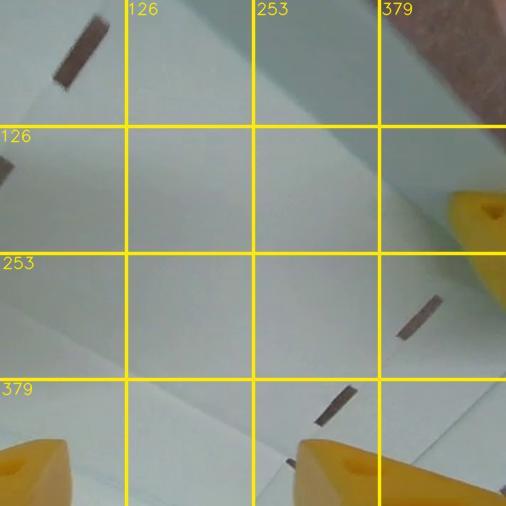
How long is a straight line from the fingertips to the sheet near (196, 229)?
3.7 in
